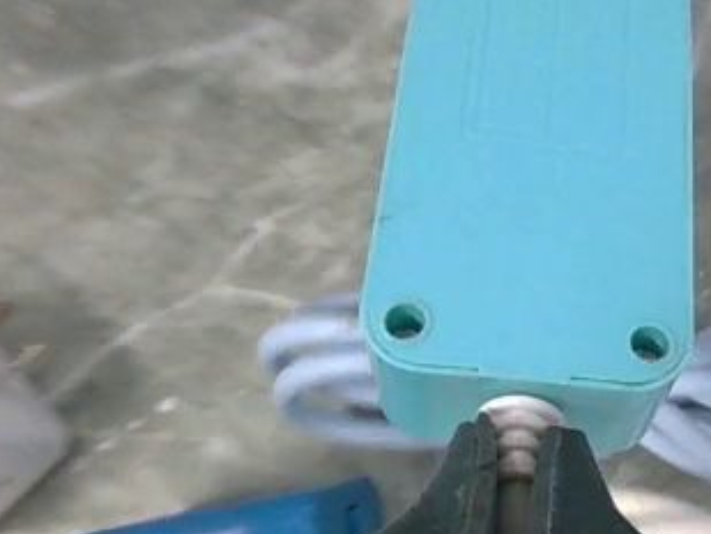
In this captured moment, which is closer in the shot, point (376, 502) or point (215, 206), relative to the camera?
point (376, 502)

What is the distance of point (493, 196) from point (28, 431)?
0.175m

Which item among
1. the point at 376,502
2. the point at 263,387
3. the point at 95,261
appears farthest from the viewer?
the point at 95,261

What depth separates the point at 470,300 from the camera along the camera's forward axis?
0.488ft

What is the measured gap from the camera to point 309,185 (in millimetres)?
299

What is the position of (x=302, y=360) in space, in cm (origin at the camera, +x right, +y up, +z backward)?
(-1.3, -2.4, -26.5)

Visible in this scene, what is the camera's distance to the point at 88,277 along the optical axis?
0.312m

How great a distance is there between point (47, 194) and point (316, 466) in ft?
0.372

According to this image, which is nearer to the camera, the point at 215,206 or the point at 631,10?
the point at 631,10

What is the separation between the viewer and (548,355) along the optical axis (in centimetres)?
14.4

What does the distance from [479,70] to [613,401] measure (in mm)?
59

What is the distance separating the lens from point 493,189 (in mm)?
156

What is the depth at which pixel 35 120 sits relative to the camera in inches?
12.71

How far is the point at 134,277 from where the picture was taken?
1.011 ft

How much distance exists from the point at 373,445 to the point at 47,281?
0.108 meters

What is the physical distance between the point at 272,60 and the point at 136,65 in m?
0.041

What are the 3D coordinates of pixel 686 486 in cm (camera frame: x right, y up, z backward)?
(8.9, -6.0, -25.7)

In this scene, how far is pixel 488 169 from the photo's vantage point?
157 millimetres

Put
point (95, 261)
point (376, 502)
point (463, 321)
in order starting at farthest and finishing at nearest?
1. point (95, 261)
2. point (376, 502)
3. point (463, 321)

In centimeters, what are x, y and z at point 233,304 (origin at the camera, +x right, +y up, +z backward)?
(-3.3, -1.1, -29.9)

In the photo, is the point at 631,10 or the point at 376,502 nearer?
the point at 631,10

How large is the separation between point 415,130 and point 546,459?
62 mm

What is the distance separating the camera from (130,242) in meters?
0.310
